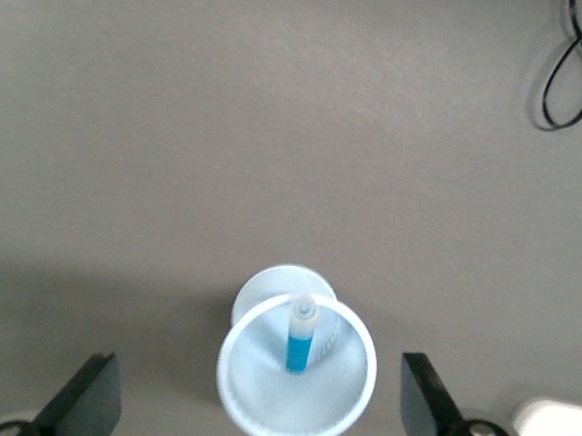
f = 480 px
Distance of the pale blue cup located at [296, 373] from the lens? [cm]
Answer:
~35.2 centimetres.
From this vantage point, how far off is the blue marker located at [301, 337]? [cm]
Answer:
~27.3 centimetres.
Need depth of the point at [355, 25] from the camera. [cm]
Answer:
~35.3 centimetres.
what depth is the point at [221, 19] at
[cm]
Answer:
~34.0 centimetres.
Out of the point at [567, 8] and the point at [243, 350], which is closer in?
Answer:
The point at [243, 350].
